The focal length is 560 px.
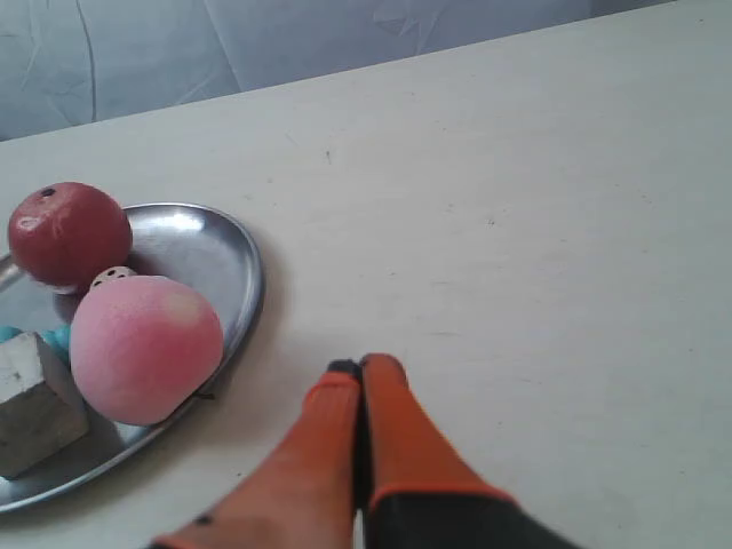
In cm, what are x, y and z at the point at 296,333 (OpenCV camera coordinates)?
(-4.2, 5.1, 34.9)

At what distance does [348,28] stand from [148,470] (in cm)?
58.2

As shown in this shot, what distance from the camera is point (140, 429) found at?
12.50 inches

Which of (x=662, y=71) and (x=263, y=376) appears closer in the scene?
(x=263, y=376)

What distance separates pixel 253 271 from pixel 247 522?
343mm

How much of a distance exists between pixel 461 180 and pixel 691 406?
8.82 inches

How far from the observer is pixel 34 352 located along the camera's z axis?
0.309m

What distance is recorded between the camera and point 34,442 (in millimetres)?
303

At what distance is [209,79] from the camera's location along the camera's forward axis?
0.779 meters

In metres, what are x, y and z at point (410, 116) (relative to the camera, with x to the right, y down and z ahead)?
(0.042, -0.125, 0.521)

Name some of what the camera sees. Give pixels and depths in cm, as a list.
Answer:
- pink ball (144, 347): 26.8 cm

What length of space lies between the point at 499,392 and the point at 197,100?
2.170 feet

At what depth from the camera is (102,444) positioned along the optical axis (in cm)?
31.6

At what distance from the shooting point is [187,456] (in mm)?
301

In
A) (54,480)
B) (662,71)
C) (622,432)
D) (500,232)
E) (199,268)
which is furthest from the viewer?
(662,71)

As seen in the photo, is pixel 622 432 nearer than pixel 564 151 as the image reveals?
Yes

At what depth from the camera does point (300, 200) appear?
458 millimetres

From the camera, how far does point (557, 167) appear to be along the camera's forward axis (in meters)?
0.415
